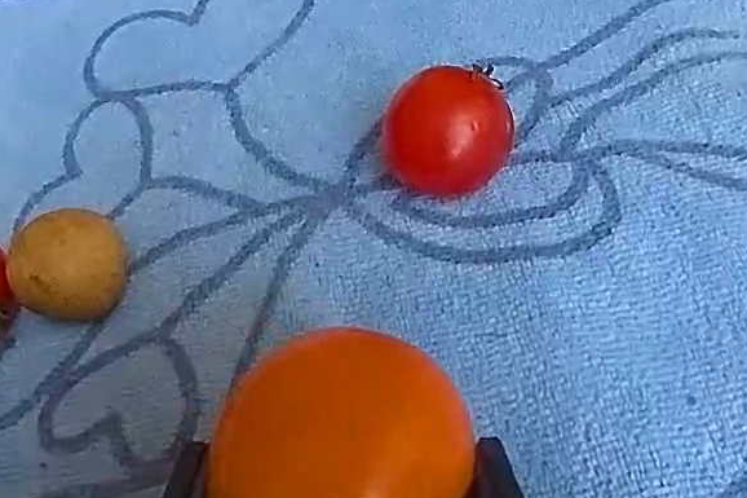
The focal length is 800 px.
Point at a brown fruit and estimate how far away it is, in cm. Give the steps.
Position in the image: (65, 267)
Opposite edges: (67, 208), (67, 320)
Span in pixels = 320 - 208 = 112 px
Real span: about 2.4 cm
Distance = focal length * real span / span in pixels = 800 * 2.4 / 112 = 17.1 cm
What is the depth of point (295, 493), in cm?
9.9
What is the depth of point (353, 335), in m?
0.12
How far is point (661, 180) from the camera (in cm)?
15.6
